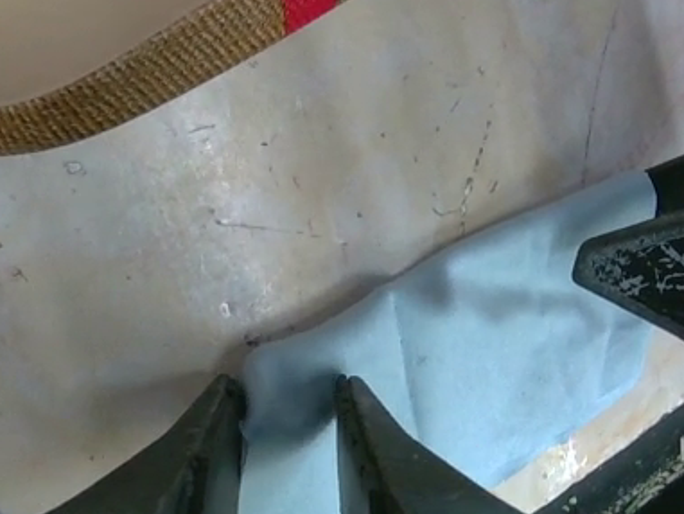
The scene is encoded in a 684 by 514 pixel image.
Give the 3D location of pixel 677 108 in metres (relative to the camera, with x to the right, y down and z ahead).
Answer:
(0.097, -0.043, 0.214)

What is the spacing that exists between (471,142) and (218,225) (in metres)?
0.069

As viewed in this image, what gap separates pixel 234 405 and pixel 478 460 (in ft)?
0.270

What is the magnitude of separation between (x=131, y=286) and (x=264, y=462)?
4.7 cm

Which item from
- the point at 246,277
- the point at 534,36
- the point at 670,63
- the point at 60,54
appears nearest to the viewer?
the point at 60,54

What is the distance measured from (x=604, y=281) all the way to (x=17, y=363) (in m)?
0.133

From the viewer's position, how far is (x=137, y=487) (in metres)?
0.085

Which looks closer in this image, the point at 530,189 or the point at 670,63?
the point at 530,189

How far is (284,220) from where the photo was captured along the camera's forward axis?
15.4 cm

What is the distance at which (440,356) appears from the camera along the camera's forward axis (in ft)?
0.558

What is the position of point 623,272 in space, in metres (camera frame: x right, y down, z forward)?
(0.065, 0.004, 0.169)

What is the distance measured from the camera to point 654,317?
0.555 ft

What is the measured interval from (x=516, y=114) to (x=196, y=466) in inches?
5.03

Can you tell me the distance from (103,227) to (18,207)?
0.052 feet

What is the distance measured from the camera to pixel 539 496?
20.0cm

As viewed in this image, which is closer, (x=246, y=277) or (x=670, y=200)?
(x=246, y=277)

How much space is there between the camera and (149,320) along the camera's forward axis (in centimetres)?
14.0

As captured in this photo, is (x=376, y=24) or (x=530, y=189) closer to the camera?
(x=376, y=24)

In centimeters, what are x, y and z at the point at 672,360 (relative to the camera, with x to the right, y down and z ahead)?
(10.2, 3.2, 22.3)

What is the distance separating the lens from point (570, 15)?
0.190m

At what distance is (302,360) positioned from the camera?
0.148 metres

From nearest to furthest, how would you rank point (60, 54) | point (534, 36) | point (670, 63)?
point (60, 54) → point (534, 36) → point (670, 63)

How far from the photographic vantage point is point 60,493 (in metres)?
0.133
